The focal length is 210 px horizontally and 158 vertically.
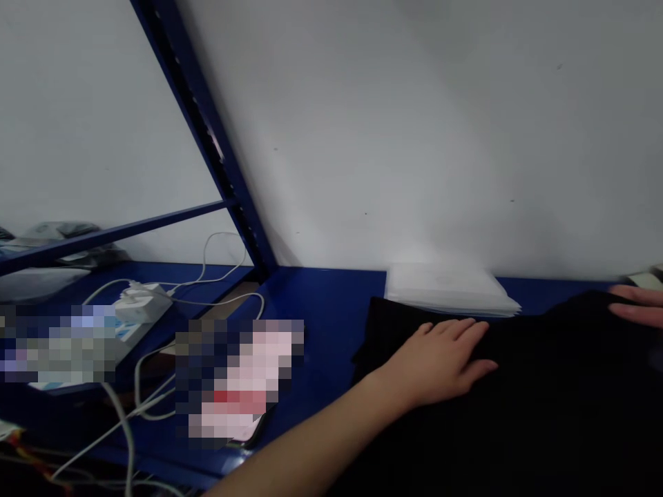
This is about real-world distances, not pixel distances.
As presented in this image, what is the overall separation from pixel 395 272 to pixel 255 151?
1.317ft

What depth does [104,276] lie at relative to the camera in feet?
2.453

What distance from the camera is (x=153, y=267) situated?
2.379 ft

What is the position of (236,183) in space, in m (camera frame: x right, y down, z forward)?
(-0.183, -0.168, 0.424)

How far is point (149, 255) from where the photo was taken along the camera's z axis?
2.206 feet

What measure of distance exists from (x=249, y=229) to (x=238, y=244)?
117 mm

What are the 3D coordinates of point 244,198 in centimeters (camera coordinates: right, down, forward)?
(-17.4, -13.5, 44.2)

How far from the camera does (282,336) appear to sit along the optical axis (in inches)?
13.63

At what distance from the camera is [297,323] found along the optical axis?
1.146ft

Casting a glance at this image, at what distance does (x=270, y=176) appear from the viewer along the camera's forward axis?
1.355 feet

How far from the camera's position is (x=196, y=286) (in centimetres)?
52.7

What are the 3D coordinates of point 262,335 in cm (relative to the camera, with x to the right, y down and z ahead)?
(-10.6, 17.9, 34.7)

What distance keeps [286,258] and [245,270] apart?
0.107m

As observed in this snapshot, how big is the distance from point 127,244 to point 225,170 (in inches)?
19.78

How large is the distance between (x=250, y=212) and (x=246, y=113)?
22.4 centimetres

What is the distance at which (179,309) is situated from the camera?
46.2 centimetres

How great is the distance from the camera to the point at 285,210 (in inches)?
17.96

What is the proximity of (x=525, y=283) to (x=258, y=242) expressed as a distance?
1.798 ft
